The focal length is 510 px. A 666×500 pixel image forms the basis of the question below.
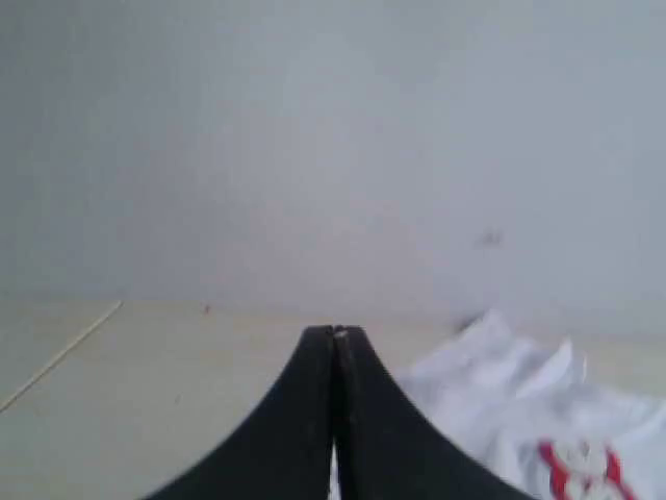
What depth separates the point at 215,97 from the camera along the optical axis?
1.950ft

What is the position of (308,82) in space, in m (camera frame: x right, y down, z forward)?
(-0.025, -0.163, 0.581)

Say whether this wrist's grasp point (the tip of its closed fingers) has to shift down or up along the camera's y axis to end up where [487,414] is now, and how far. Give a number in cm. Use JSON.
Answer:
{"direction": "down", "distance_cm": 13.7}

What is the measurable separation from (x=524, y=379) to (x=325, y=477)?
50.7 centimetres

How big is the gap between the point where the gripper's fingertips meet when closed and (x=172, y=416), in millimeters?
397

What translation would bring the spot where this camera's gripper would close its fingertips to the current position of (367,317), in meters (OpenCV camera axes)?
(0.045, 0.081, 0.523)

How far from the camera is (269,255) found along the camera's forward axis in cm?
66.6

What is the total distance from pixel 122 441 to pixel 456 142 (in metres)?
0.45

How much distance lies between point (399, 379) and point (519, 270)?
0.23m

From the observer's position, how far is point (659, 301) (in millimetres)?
639

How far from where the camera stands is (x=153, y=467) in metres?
0.41

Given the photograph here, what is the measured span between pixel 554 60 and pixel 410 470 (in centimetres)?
57.0

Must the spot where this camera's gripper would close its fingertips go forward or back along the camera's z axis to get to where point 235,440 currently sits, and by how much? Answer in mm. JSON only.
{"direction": "back", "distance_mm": 47}

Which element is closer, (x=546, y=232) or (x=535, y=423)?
(x=535, y=423)

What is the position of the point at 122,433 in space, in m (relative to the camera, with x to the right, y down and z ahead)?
(-0.178, 0.176, 0.441)

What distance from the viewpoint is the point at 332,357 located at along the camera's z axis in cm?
9.8

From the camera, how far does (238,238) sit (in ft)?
2.17

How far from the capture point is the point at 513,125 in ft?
1.90

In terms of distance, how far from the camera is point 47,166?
642 mm

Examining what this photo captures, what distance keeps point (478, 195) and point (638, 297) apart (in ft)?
0.79

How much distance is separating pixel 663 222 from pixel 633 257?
52mm

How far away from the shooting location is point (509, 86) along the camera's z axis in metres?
0.56

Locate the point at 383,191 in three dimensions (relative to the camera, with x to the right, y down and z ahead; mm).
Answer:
(64, -44, 620)

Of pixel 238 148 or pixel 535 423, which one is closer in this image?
pixel 535 423
